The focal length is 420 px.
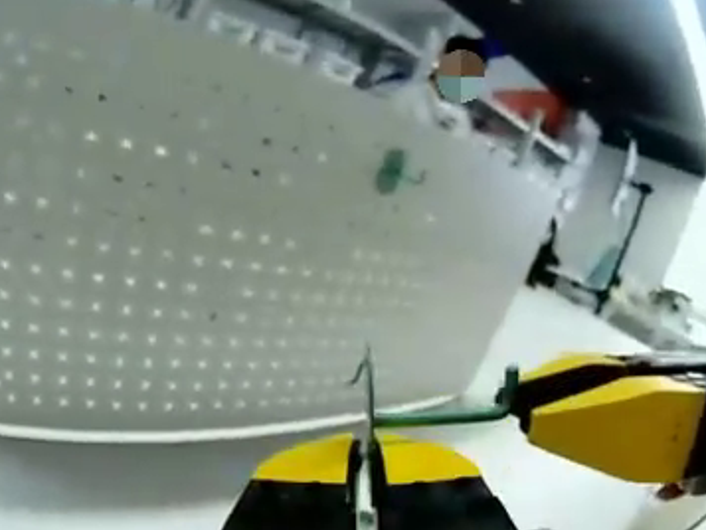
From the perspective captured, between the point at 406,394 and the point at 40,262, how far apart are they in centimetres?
48.6

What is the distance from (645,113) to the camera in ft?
11.541

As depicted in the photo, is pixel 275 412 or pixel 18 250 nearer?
pixel 18 250

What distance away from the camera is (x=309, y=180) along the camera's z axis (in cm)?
34.1

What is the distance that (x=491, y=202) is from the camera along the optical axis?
495 millimetres

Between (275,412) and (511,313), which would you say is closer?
(275,412)

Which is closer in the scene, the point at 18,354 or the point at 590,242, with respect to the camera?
the point at 18,354

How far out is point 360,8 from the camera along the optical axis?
8.951ft

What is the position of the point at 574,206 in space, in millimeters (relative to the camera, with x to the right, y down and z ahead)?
(2703, -679, 4584)

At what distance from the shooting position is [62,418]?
298 mm

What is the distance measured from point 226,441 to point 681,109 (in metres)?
4.641

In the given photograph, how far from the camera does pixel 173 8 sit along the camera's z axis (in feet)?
6.908

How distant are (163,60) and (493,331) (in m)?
0.594

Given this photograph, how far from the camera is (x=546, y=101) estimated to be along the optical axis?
4060mm

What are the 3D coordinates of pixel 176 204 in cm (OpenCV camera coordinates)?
(-12.9, -4.3, 28.7)

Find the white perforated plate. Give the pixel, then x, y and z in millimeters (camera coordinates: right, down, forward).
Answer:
[214, 220], at (-107, -33, 310)

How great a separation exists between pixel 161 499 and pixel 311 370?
21.2 cm

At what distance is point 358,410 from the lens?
529 millimetres

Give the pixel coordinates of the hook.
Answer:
(416, 416)
